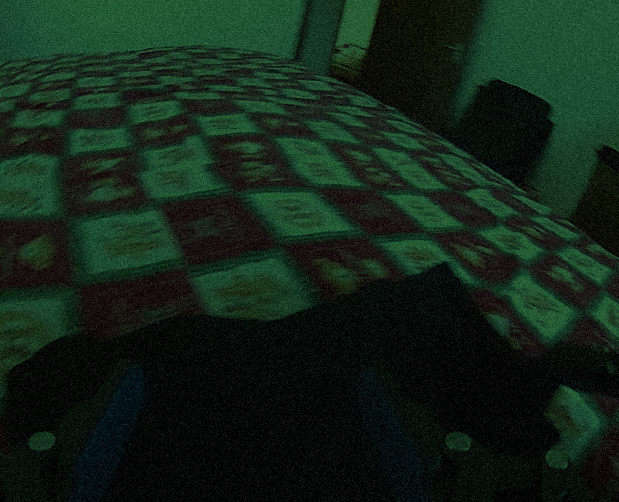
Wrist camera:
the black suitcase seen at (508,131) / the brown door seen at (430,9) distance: 109 centimetres
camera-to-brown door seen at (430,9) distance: 220 centimetres
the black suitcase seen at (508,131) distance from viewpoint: 193 centimetres
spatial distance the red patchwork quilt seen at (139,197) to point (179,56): 99 centimetres
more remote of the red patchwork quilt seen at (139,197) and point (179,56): point (179,56)
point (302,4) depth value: 215 centimetres
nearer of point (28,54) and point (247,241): point (247,241)
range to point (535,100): 185 centimetres
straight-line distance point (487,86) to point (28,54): 283 centimetres
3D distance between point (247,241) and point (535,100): 232 centimetres
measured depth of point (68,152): 38 centimetres
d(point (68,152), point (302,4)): 239 centimetres
